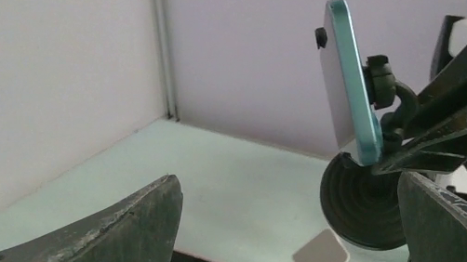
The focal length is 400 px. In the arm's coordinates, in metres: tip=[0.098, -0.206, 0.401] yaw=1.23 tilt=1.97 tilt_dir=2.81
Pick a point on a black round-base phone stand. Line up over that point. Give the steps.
Black round-base phone stand: at (359, 198)
Spot straight below the gripper: below the image
Error right in the image ≈ 0.070 m
Error up in the image ≈ 0.188 m
Image right, in the arm's axes = (cos(yaw), sin(yaw)) = (cos(1.23), sin(1.23)) = (0.334, 0.942)
Image up, in the arm's axes = (-sin(yaw), cos(yaw)) = (-0.942, 0.334)
Move = error right × image right + error up × image up = 0.070 × (0.334, 0.942) + 0.188 × (-0.942, 0.334) = (-0.154, 0.129) m
New position = tip + move = (0.098, -0.206) + (-0.154, 0.129) = (-0.056, -0.077) m
Distance to move = √((-0.154)² + 0.129²) = 0.201 m
Already lined up (within 0.02 m)? 0.201 ≥ 0.02, so no
